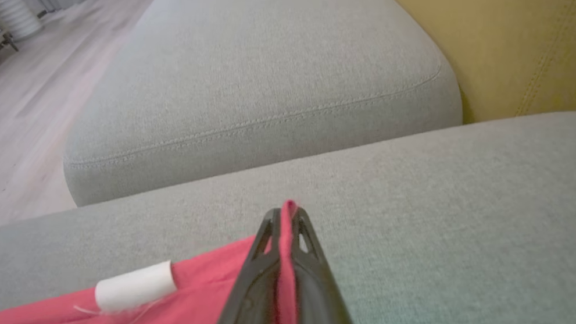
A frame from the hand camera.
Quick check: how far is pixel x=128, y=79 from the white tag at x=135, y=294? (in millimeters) approximately 392 millimeters
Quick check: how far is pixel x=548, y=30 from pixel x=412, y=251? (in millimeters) approximately 277 millimeters
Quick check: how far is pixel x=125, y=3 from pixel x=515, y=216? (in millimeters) approximately 3002 millimeters
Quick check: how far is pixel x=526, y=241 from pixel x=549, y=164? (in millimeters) approximately 77 millimeters
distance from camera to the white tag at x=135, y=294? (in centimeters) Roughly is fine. approximately 13 centimeters
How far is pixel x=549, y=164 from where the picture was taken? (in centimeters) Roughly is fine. approximately 19 centimeters
